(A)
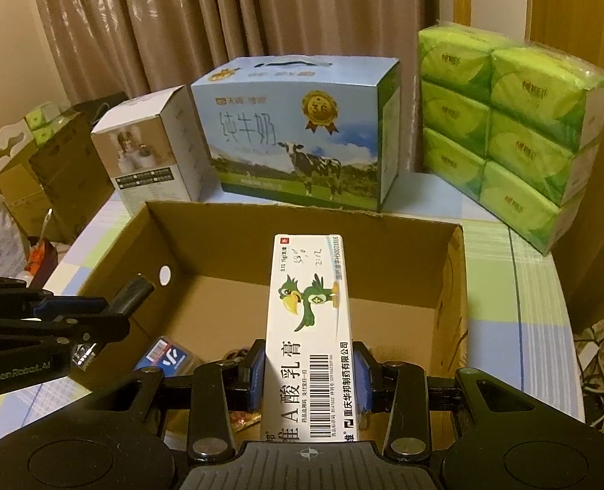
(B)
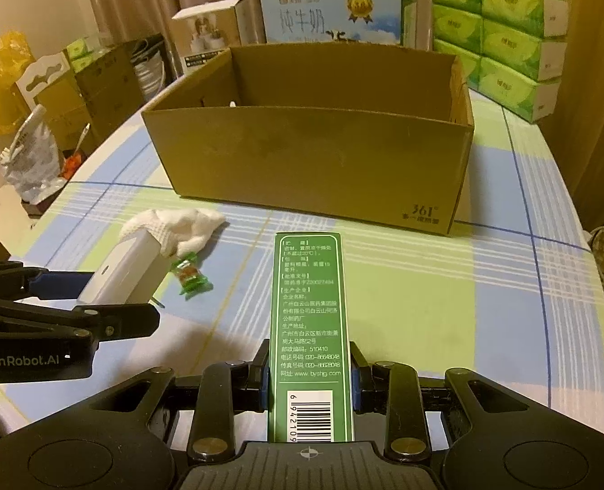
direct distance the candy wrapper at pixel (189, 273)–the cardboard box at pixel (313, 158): 16.1 cm
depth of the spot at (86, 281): 19.9 cm
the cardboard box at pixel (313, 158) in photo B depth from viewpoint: 30.9 cm
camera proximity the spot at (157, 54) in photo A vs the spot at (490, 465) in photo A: the spot at (490, 465) in photo A
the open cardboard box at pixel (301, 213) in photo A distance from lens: 31.0 cm
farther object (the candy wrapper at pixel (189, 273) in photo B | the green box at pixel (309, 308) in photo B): the candy wrapper
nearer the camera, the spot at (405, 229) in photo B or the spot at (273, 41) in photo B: the spot at (405, 229) in photo B
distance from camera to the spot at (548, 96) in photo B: 44.0 cm
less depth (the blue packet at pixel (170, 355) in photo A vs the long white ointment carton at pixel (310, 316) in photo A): the long white ointment carton
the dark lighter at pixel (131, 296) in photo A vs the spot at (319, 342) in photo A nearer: the spot at (319, 342) in photo A
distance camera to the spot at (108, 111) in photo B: 112.2 cm
